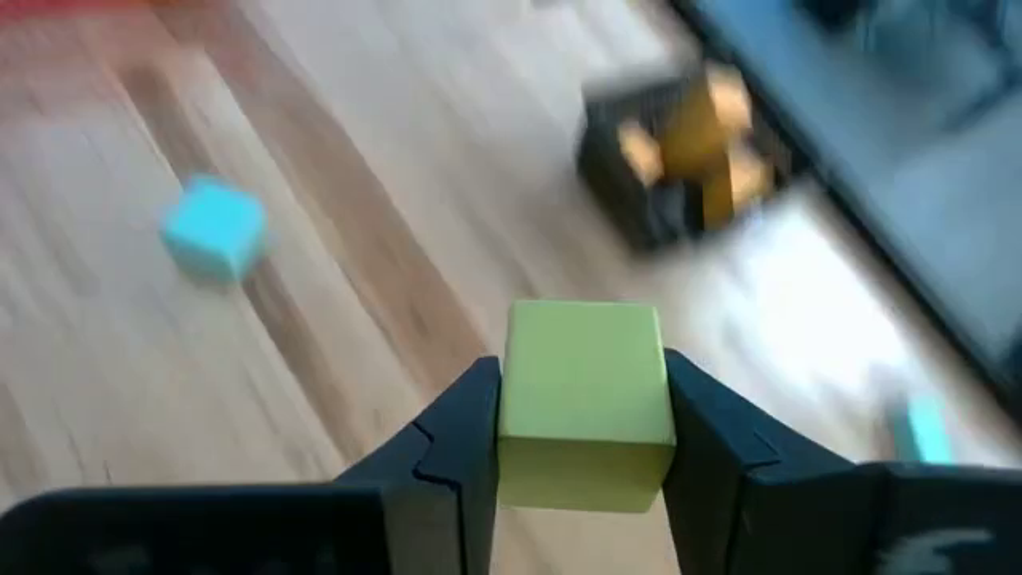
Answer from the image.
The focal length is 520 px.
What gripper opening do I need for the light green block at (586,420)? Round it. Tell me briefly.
Approximately 3 cm.
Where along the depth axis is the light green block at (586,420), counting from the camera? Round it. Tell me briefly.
Close to 8 cm.
